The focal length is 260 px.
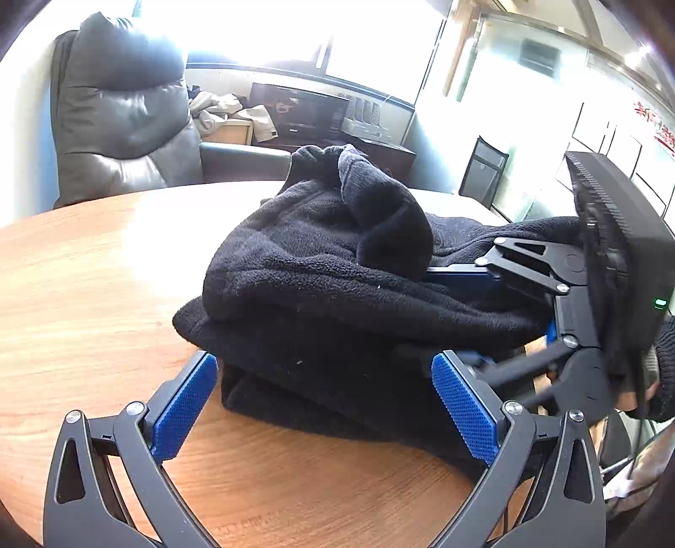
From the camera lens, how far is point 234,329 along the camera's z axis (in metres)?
0.149

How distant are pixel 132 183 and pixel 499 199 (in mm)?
2250

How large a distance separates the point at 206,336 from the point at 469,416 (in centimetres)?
14.5

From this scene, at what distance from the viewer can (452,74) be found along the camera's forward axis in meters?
1.614

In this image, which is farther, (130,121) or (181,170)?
(181,170)

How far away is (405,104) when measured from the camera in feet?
6.188

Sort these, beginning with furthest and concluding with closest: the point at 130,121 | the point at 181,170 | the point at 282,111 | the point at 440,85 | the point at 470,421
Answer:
1. the point at 440,85
2. the point at 282,111
3. the point at 181,170
4. the point at 130,121
5. the point at 470,421

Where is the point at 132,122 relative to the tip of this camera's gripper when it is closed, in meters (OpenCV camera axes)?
(-0.570, -0.495, 0.371)

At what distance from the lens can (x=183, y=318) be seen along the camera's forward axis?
152 mm

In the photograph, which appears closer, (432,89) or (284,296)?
(284,296)

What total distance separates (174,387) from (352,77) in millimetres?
2202

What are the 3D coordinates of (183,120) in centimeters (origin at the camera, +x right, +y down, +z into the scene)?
(-51.9, -57.3, 71.2)

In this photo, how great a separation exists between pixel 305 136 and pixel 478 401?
1.562 metres

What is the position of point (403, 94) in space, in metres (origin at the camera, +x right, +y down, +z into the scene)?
(0.691, -1.652, 1.839)

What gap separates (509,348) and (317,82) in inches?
77.66

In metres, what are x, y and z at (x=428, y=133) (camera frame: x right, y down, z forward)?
(0.914, -1.305, 1.951)

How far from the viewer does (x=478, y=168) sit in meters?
1.394

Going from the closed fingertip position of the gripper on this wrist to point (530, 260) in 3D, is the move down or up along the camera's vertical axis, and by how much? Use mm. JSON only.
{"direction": "up", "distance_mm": 48}

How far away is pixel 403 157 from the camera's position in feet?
5.795

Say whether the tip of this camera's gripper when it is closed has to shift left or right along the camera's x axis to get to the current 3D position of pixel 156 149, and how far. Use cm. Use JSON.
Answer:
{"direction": "left", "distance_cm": 55.5}

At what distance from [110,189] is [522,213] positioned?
2328 mm

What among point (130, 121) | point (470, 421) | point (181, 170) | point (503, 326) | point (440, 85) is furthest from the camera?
point (440, 85)

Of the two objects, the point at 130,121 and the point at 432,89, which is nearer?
the point at 130,121

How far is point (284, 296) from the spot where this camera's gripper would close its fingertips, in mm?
34

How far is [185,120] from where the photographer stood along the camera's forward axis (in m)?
0.727

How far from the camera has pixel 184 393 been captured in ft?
0.252

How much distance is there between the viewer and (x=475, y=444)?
6.4 centimetres
